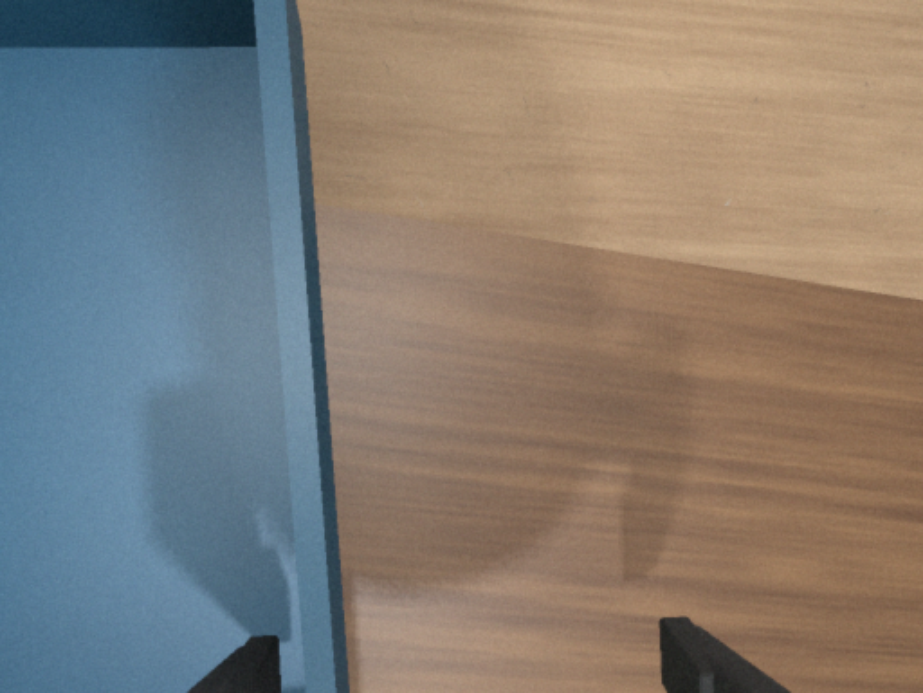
<question>find the forward offset of pixel <217, 130> from the fingertips along the gripper's pointing direction
Roughly is fine. Reply in plain English.</question>
<answer>About 10 millimeters along the axis.</answer>
<question>I wonder which is closer to the gripper fingertips, the tray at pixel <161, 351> or pixel <712, 123>. Reply in plain English.</question>
<answer>The tray sits closer.</answer>
<question>How much up-down offset separates pixel <217, 130> from the TCP's approach line in the tool frame? Roughly is fine. Reply in plain English.</question>
<answer>Go 112 millimeters up.</answer>
<question>For pointing straight at pixel <851, 363>, is the needed shift up or down in the camera frame? Reply in plain English.</question>
<answer>Up, toward pixel <851, 363>.</answer>
<question>Where does pixel <217, 130> sit, left or right, with respect to the gripper? Reply in plain English.</question>
<answer>Pretty sure it's left.</answer>
<question>The gripper needs to line up with pixel <851, 363>; what side-to-side move does that take? Roughly is fine. Reply in plain English.</question>
<answer>Estimate: 101 millimeters right.</answer>
<question>Estimate the distance from the camera to pixel <851, 363>. Roughly is fine. Reply in plain English.</question>
<answer>Somewhere near 176 millimeters.</answer>
